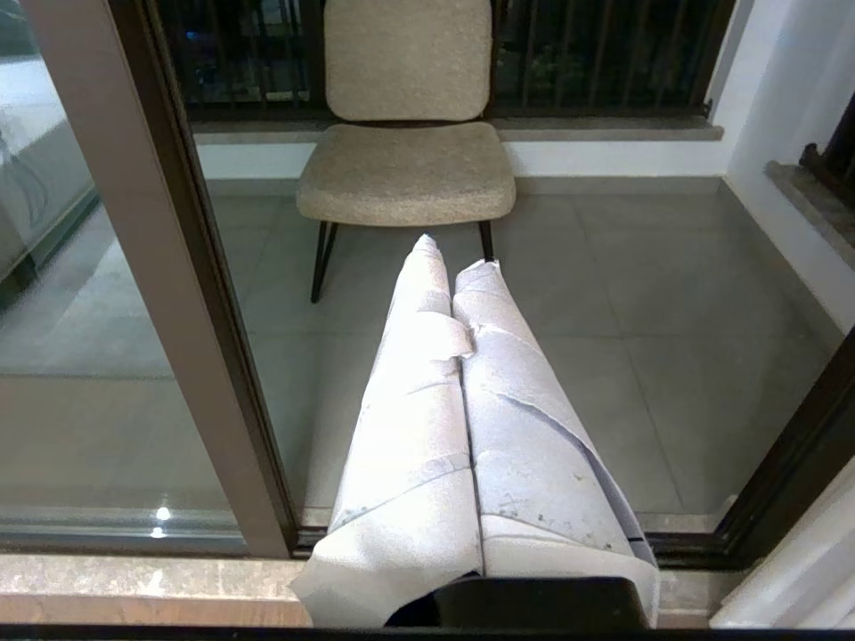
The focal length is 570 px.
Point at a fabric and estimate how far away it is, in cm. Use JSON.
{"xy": [388, 176], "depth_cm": 168.2}
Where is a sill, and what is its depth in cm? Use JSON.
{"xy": [519, 130], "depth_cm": 213.7}
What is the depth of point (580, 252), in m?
2.003
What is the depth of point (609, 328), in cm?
174.5
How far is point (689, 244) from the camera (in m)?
2.001
